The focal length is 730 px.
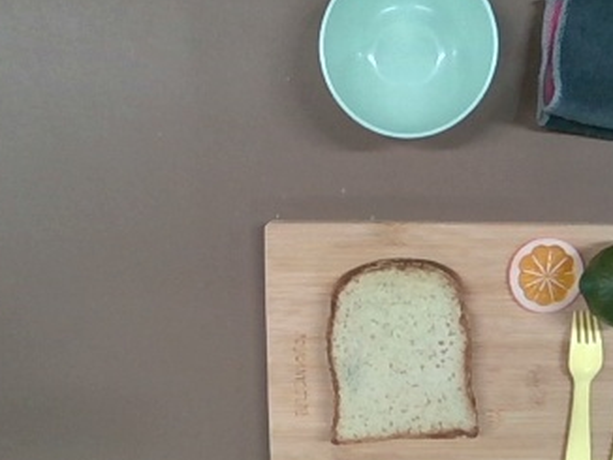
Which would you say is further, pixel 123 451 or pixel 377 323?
pixel 123 451

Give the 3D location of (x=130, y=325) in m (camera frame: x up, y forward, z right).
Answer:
(-0.078, 0.596, -0.141)

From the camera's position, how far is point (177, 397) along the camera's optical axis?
1.969ft

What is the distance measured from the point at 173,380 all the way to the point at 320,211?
0.605ft

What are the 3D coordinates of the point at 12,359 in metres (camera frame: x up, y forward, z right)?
(-0.107, 0.611, -0.240)

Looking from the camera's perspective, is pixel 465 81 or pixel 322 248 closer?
pixel 465 81

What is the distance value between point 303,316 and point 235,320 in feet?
0.19

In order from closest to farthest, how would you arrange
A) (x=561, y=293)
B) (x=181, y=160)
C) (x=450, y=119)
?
(x=450, y=119), (x=561, y=293), (x=181, y=160)

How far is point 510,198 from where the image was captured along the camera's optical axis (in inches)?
21.68

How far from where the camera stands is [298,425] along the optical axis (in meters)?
0.58

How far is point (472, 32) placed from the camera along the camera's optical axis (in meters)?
0.50

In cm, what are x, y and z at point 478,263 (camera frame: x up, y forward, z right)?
(-2.6, 54.6, 13.1)

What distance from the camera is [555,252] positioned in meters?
0.54

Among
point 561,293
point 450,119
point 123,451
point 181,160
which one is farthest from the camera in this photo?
point 123,451

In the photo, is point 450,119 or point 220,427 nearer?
point 450,119

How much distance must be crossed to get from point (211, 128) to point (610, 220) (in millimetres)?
314

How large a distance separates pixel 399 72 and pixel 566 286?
20.4 centimetres

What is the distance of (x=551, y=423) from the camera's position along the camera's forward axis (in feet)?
1.83

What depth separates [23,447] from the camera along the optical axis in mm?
620

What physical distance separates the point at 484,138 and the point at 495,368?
7.06 inches

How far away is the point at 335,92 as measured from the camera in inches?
20.10

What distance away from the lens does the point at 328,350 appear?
1.863 ft

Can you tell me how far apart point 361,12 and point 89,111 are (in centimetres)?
22.1
